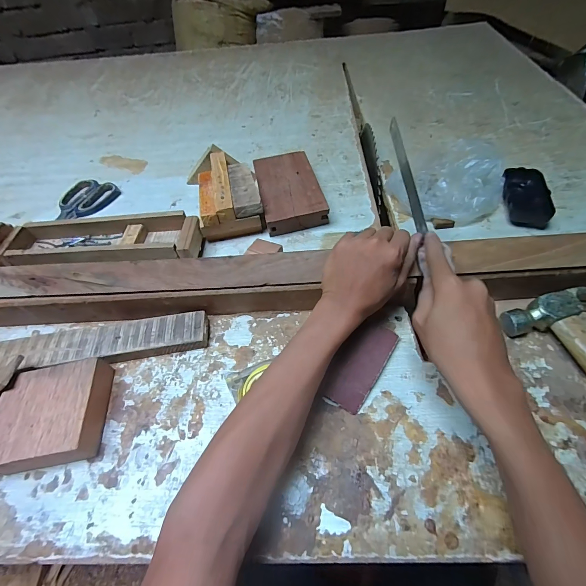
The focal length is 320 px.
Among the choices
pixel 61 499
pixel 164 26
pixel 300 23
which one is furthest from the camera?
pixel 164 26

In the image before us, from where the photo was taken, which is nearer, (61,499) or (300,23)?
(61,499)

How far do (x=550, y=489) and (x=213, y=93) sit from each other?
3.058 feet

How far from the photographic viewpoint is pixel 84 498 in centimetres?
28.7

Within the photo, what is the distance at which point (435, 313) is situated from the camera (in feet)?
0.864

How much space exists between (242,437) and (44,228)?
18.06 inches

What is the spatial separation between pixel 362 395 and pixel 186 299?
8.72 inches

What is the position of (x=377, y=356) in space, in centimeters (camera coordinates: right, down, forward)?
(9.0, 6.8, 33.5)

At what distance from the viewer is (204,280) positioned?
357 millimetres

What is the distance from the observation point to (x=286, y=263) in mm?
348

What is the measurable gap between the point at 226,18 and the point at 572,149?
1.367 metres

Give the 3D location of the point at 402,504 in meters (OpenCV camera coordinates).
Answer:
(0.092, 0.178, 0.266)

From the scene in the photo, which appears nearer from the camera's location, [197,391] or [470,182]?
[197,391]

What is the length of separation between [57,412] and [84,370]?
0.140ft

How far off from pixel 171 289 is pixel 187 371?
94 millimetres

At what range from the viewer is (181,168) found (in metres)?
0.599

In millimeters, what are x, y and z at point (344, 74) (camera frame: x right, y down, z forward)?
(131, -553, 799)

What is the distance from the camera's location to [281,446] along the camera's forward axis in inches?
9.30

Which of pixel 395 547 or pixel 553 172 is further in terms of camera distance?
pixel 553 172

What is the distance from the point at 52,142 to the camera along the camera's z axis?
27.46 inches

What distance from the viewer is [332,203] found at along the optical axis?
508 millimetres

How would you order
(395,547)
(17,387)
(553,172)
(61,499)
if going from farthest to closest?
(553,172), (17,387), (61,499), (395,547)

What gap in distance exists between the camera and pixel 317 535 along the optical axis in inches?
10.17
